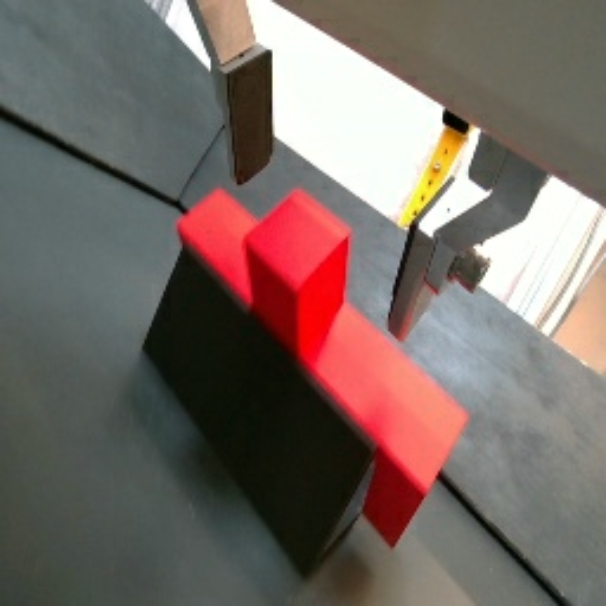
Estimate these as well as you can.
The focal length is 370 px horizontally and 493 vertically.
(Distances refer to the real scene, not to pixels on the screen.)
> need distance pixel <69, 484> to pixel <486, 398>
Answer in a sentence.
They're about 0.372 m apart.
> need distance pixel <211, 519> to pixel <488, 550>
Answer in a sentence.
They're about 0.246 m apart.
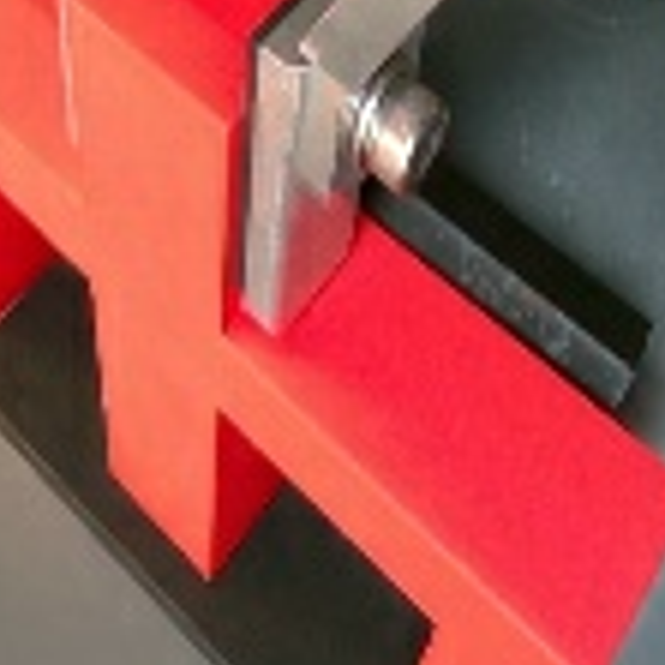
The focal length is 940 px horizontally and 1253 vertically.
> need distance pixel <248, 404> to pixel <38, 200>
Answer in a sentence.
They're about 0.049 m apart.
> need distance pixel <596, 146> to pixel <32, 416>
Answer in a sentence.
They're about 0.126 m apart.
